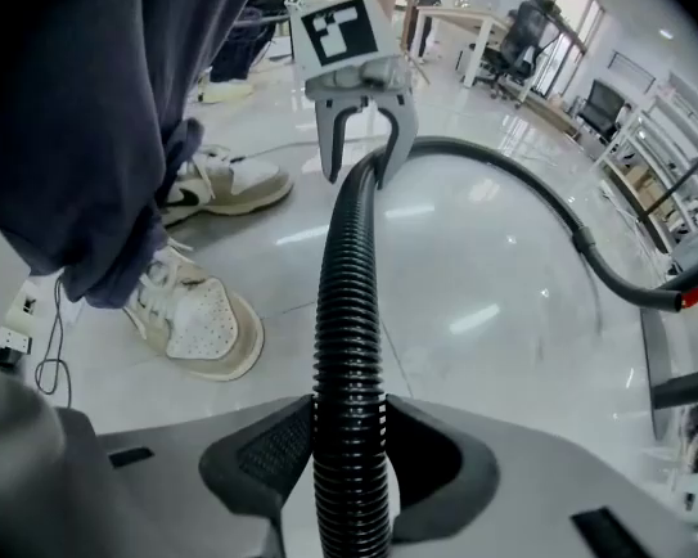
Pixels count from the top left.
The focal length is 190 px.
> For this photo, is point (217, 403) or point (259, 172) closer to the camera?
point (217, 403)
> Where in the image can you see a hose? If it isn't there, say "missing".
(349, 331)
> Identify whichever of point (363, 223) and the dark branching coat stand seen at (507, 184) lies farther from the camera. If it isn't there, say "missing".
missing
